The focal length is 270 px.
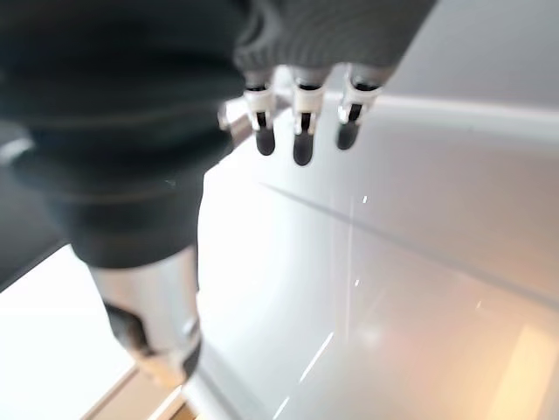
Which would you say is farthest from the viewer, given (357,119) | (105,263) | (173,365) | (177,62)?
(357,119)

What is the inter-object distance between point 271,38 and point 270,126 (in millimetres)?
107

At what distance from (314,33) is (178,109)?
38 millimetres

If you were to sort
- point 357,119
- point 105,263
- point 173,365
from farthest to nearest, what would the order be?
1. point 357,119
2. point 173,365
3. point 105,263

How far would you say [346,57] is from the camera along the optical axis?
0.244ft

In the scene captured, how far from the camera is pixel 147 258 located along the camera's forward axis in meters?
0.068

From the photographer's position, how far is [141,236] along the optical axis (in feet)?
0.210

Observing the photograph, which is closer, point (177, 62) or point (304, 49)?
point (177, 62)

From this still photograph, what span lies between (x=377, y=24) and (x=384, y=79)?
0.049 meters

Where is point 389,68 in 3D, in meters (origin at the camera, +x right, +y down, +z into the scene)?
(0.042, -0.053, 0.095)

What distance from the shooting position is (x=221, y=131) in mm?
62

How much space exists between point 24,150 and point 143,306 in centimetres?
4.6

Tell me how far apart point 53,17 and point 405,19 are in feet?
0.243

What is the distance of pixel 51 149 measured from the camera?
5.0 cm

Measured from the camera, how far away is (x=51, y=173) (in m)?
0.052

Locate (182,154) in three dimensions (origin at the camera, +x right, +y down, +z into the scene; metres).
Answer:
(-0.018, -0.014, 0.057)

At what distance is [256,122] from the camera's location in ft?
0.541

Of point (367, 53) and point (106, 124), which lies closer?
point (106, 124)

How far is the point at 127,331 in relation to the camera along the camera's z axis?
0.079 meters

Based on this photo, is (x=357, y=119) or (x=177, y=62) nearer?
(x=177, y=62)

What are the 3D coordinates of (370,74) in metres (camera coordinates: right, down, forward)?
(0.040, -0.058, 0.108)

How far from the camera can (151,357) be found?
0.087 metres
